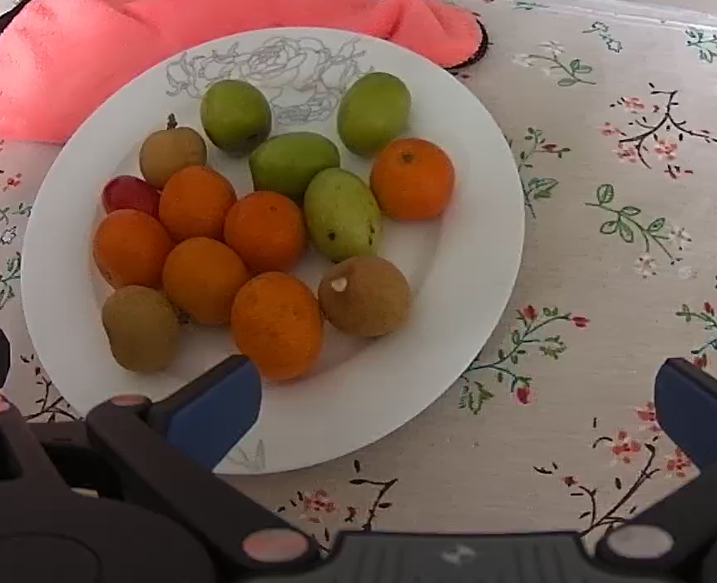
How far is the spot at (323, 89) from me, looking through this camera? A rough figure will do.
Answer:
Approximately 11 in.
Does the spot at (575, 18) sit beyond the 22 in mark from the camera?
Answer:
No.
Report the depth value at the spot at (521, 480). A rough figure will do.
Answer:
Approximately 8 in.
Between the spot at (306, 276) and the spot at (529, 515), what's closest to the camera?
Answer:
The spot at (529, 515).
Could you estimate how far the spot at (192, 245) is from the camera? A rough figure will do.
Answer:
Approximately 8 in.
